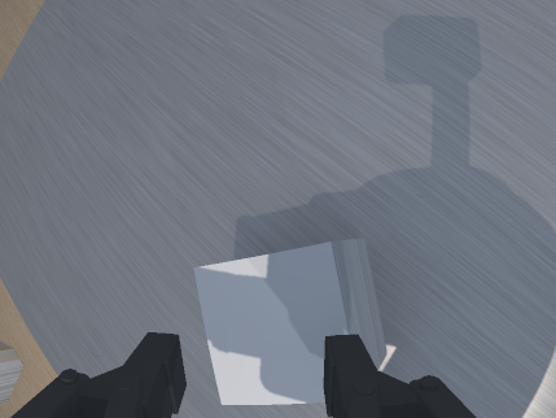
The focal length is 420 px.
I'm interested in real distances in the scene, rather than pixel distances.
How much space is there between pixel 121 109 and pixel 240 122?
8.5 cm

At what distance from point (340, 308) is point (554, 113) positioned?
0.118m

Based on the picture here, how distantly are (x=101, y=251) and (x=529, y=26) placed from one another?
0.833 feet

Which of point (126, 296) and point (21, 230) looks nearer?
point (126, 296)

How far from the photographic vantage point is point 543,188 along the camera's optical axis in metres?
0.146

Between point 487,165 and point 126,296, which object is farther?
point 126,296

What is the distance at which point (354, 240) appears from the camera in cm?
15.7

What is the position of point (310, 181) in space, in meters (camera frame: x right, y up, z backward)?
(0.014, 0.012, -0.186)

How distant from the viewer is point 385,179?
173 mm

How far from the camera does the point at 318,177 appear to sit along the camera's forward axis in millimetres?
185

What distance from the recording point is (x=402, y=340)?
6.56 inches

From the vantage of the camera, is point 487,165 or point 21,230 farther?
point 21,230

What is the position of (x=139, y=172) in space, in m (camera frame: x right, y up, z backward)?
(-0.078, 0.020, -0.226)

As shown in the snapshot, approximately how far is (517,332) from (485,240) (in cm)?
4.1

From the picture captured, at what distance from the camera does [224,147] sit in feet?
0.672

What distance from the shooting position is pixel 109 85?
0.793ft

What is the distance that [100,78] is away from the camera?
0.807 feet
